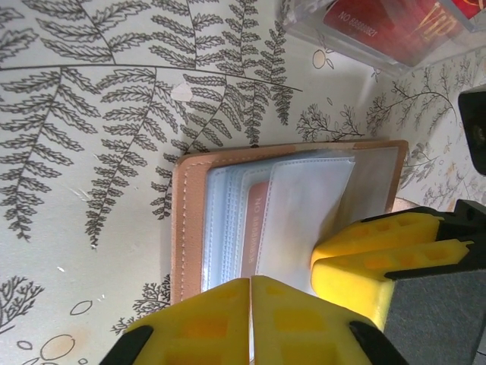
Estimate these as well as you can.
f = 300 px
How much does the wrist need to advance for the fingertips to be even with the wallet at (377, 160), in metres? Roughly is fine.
It's 0.10 metres.
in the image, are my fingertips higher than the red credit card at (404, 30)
No.
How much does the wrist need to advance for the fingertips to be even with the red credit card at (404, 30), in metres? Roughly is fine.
It's 0.08 metres.
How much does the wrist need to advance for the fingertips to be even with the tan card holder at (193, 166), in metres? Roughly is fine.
It's 0.02 metres.
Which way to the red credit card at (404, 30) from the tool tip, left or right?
Should be right.
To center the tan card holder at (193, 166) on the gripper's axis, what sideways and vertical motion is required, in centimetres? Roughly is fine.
Go 2 centimetres left and 3 centimetres up.
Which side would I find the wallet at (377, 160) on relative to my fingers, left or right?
Right, I think.
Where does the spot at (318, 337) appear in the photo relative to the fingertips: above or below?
The spot at (318, 337) appears below the fingertips in the photo.
